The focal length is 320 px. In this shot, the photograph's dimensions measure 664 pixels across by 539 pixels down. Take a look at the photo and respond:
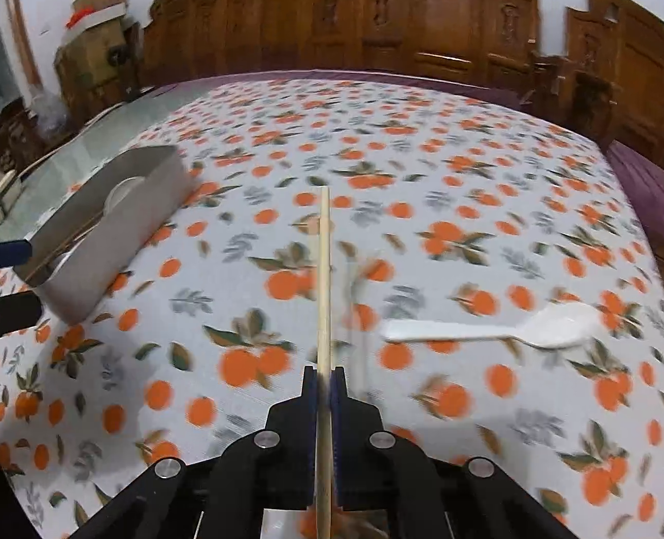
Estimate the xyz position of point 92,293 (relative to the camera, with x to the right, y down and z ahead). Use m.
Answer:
(-0.208, 0.016, 0.219)

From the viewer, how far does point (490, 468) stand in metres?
0.060

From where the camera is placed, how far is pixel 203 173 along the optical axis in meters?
0.350

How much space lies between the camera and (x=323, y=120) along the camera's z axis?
1.400 feet

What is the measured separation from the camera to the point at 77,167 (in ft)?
1.659

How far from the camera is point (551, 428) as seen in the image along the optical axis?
13.8 cm

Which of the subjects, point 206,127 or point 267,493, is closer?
point 267,493

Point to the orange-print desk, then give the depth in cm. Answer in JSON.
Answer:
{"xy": [480, 169], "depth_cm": 32.1}

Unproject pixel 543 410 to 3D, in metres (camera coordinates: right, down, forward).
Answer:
(0.129, 0.081, 0.146)

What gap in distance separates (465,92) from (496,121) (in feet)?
1.909

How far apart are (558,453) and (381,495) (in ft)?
0.481

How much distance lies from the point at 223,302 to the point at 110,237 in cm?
13.0

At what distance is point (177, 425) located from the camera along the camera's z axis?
6.14 inches

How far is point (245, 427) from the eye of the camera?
0.156 m

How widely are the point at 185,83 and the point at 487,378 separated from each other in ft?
6.088

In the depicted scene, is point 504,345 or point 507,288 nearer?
point 504,345

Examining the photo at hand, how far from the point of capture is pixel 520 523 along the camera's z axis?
0.142 ft

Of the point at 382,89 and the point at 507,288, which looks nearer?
the point at 507,288
